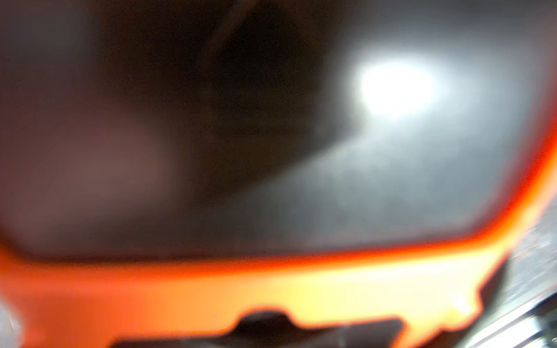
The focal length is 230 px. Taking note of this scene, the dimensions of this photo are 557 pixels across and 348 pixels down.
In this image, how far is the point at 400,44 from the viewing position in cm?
4.3

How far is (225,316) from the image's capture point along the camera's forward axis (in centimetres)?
6.0

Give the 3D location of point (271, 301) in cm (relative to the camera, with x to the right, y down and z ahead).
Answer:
(-0.2, 2.9, 5.9)

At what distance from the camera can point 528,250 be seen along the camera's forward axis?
12.00 inches

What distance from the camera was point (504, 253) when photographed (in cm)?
6.8

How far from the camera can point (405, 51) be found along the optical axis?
43 millimetres

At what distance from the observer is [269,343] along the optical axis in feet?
0.21

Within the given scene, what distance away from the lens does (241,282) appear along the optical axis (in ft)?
0.18

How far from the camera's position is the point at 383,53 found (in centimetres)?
4.3

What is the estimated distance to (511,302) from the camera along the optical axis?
31.2 cm

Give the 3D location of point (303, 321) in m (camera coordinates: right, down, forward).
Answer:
(0.006, 0.033, 0.059)
